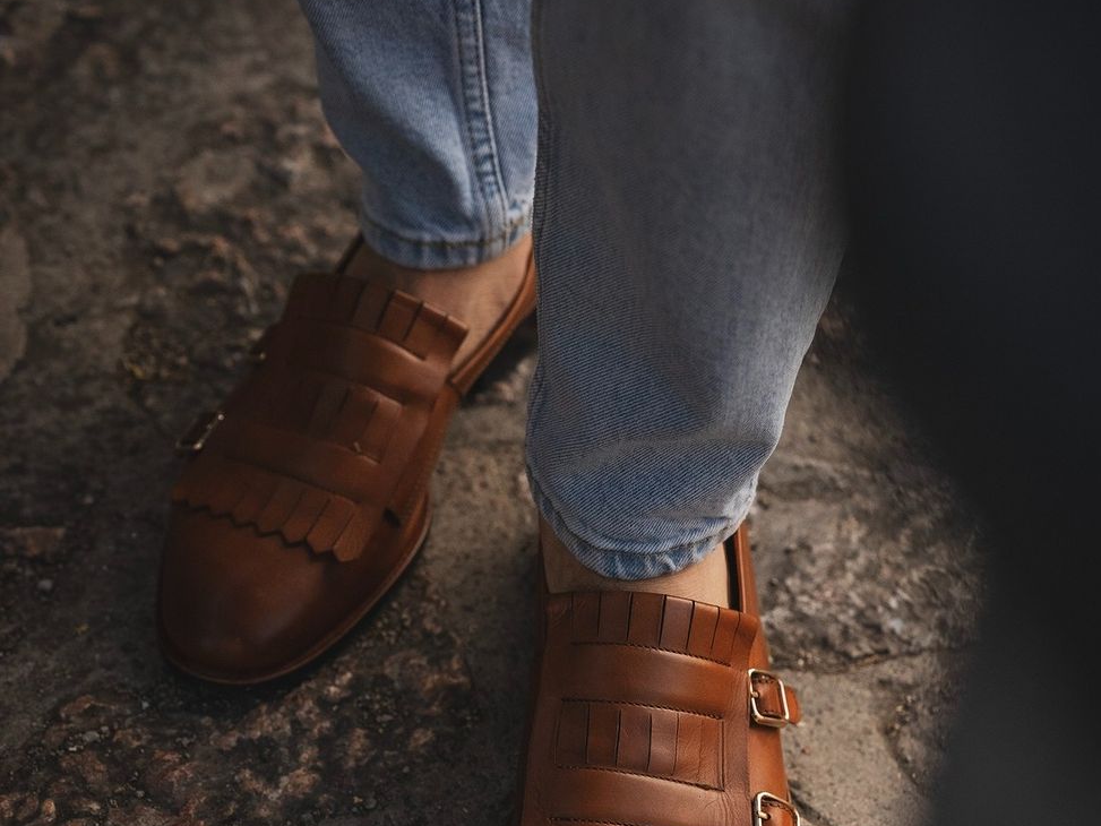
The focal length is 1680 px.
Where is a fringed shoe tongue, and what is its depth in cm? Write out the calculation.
Pixel: (328, 418)
Edge pixels: (247, 524), (418, 299)
Apparent size = √((418 − 247)² + (524 − 299)²) = 283 px
Actual size ≈ 12.2 cm
Depth = focal length × actual size / apparent size = 1680 × 12.2 / 283 = 72.4 cm
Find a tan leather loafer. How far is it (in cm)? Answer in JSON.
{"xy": [646, 823], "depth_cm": 62.8}
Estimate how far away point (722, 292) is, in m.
0.521
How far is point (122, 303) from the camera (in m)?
0.866
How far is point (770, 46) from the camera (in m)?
0.461
